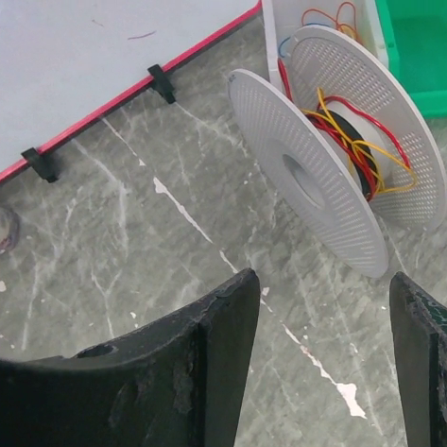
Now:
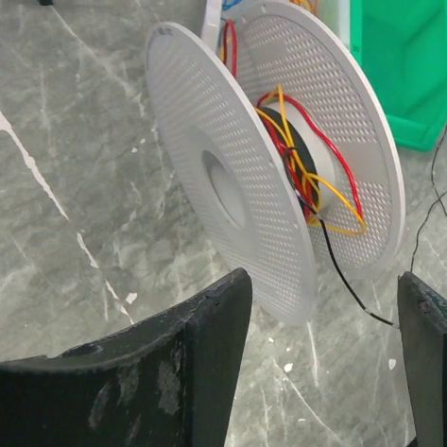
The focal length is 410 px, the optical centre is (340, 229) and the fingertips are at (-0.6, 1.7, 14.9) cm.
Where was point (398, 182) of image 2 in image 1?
[423, 127]
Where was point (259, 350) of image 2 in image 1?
[375, 317]
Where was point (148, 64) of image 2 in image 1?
[234, 110]
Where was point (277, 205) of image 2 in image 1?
[335, 177]
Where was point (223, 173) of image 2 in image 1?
[301, 169]
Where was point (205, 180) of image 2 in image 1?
[293, 182]
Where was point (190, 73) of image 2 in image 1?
[256, 100]
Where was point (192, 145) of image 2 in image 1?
[273, 153]
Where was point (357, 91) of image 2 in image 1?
[375, 72]
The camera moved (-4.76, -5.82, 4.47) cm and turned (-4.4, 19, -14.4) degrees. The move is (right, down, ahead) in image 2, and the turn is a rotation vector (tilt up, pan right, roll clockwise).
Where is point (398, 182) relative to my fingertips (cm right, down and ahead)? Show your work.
Same point in image 1: (423, 127)
Lens distortion: small
Corrected for the turn = (423, 127) rotated by (4.4, -19, 14.4) degrees = (314, 102)
Disparity in x = 314 - 398 = -84 px
Pixels from centre = 314 - 340 = -26 px
Depth = (focal length * move right - pixels from centre * move ahead) / disparity = (410 * (-4.76) - (-26) * 4.47) / (-84) = (-1951.6 - (-116.22)) / (-84) = -1835.38 / (-84) = 21.8 cm
Right of the camera = (x - centre x) * depth / focal length = (398 - 340) * 21.8 / 410 = 3.1 cm
Down from the camera = (y - centre y) * depth / focal length = (182 - 229) * 21.8 / 410 = -2.5 cm
Offset = (right, down, depth) - fingertips = (3.1, -2.5, 21.8) - (-0.6, 1.7, 14.9) = (3.7, -4.2, 6.9) cm
If I closed now, would that point be between the fingertips? no
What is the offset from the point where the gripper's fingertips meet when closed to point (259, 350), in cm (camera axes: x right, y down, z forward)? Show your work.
Same point in image 1: (375, 317)
Lens distortion: small
Corrected for the turn = (375, 317) rotated by (4.4, -19, 14.4) degrees = (219, 276)
Disparity in y = 276 - 350 = -74 px
Pixels from centre = 276 - 229 = 47 px
Depth = (focal length * move down - pixels from centre * move ahead) / disparity = (410 * (-5.82) - 47 * 4.47) / (-74) = (-2386.2 - 210.09) / (-74) = -2596.29 / (-74) = 35.1 cm
Right of the camera = (x - centre x) * depth / focal length = (259 - 340) * 35.1 / 410 = -6.9 cm
Down from the camera = (y - centre y) * depth / focal length = (350 - 229) * 35.1 / 410 = 10.4 cm
Offset = (right, down, depth) - fingertips = (-6.9, 10.4, 35.1) - (-0.6, 1.7, 14.9) = (-6.3, 8.7, 20.2) cm
If I closed now, would that point be between the fingertips? no
